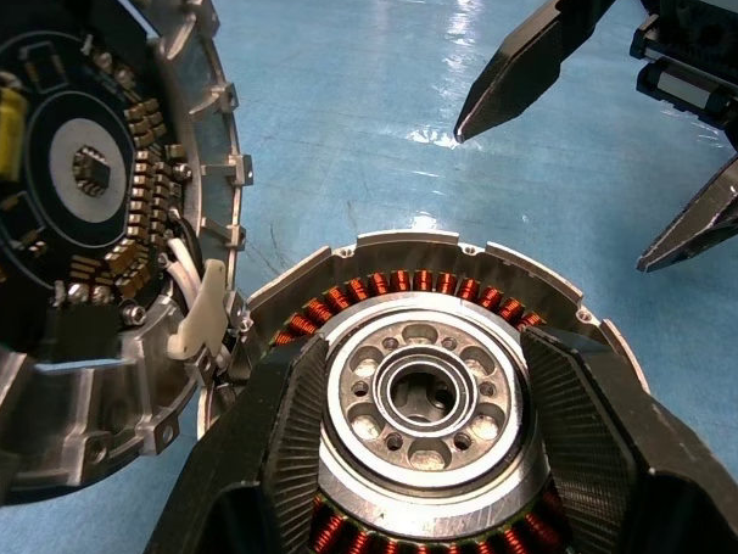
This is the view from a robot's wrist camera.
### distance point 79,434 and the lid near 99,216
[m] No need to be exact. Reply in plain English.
I get 0.03 m.

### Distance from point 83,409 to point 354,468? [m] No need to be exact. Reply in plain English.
Roughly 0.05 m.

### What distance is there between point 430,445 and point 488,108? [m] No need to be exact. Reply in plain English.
They're about 0.11 m apart.

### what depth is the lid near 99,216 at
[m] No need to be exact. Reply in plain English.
0.08 m or so.

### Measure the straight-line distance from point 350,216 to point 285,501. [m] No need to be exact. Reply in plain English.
Approximately 0.14 m.

